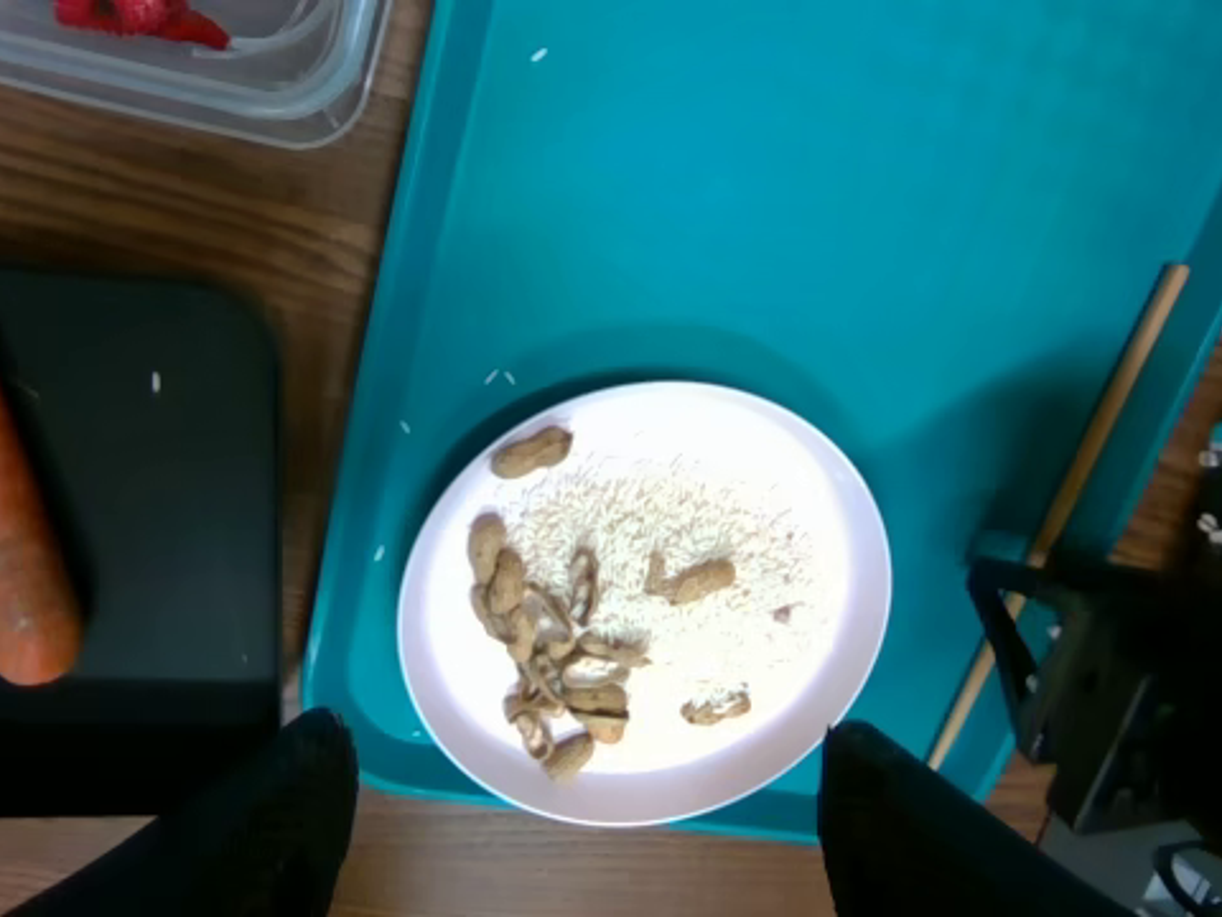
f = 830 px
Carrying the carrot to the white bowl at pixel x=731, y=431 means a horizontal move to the right in the frame.
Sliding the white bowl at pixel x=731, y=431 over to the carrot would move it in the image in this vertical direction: down.
